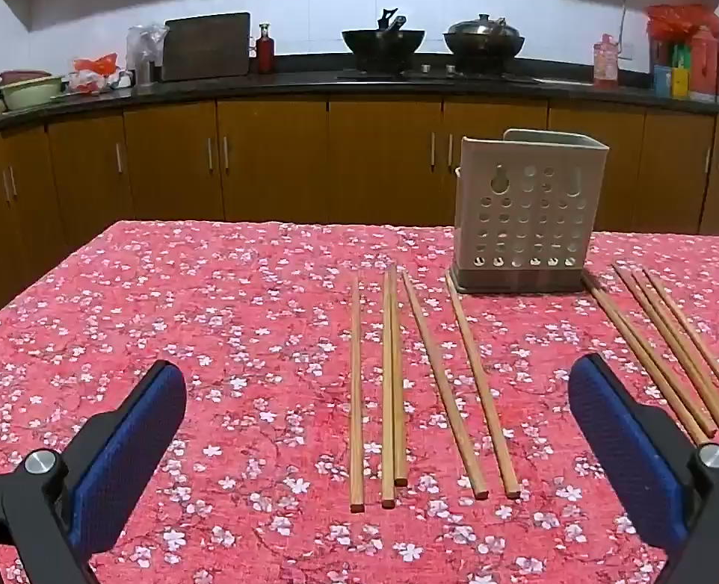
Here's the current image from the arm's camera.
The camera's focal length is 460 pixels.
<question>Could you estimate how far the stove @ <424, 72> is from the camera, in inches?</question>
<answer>The depth is 58.7 inches.</answer>
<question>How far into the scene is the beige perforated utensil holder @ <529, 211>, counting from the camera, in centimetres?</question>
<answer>Approximately 37.6 centimetres.</answer>
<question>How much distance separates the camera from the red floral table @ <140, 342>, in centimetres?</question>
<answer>The camera is 34.0 centimetres from the red floral table @ <140, 342>.</answer>
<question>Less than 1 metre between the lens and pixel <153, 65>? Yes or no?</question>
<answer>no</answer>
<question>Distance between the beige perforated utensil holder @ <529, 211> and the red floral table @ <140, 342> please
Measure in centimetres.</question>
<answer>About 34.2 centimetres, straight-line.</answer>
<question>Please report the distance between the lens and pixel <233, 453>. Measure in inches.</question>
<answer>The camera is 9.8 inches from pixel <233, 453>.</answer>
